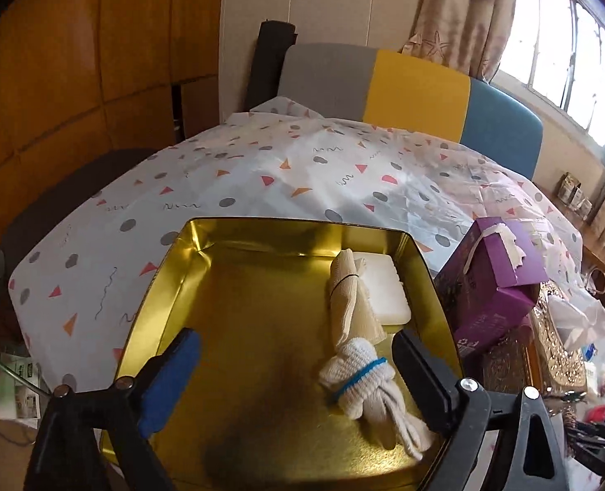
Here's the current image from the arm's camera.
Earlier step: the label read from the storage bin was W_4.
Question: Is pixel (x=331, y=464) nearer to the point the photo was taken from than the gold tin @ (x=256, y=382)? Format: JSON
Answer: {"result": true}

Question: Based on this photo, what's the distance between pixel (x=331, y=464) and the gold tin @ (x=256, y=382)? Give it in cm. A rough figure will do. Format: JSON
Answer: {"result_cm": 10}

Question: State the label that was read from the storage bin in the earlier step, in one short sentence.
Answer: The label read from the storage bin was W_4.

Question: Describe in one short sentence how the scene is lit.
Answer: Bright daylight comes in through the window at the upper right.

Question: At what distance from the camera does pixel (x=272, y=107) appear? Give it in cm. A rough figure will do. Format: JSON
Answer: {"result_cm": 94}

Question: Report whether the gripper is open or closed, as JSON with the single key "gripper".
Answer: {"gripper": "open"}

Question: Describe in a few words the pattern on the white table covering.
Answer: Scattered dots, triangles and squiggles

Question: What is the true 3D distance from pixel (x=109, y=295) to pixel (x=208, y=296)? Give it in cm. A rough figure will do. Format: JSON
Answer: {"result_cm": 14}

